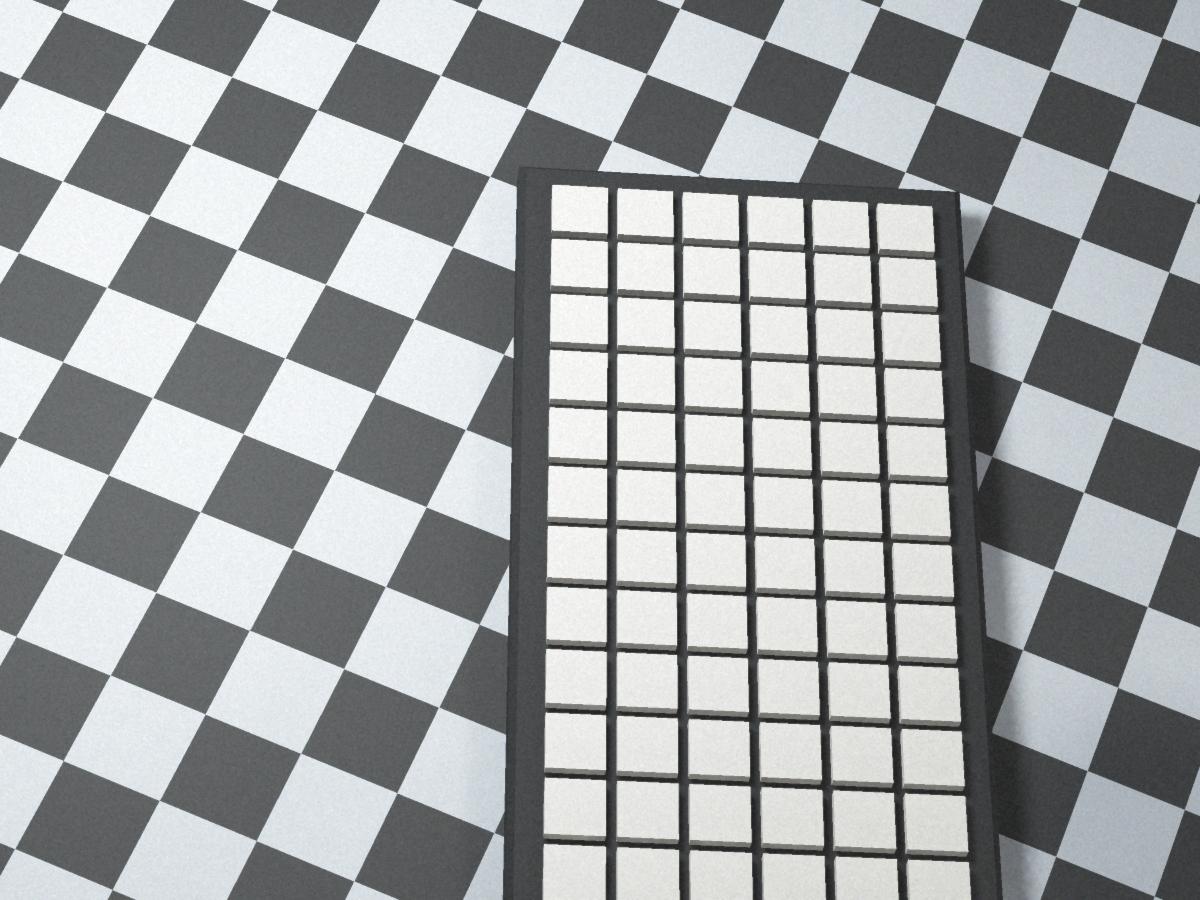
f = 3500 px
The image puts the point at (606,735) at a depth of 36.4 inches.
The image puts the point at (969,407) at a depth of 39.0 inches.
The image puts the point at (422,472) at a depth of 38.5 inches.
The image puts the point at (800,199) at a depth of 40.1 inches.
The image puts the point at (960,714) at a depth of 36.8 inches.
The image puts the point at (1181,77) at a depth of 42.4 inches.
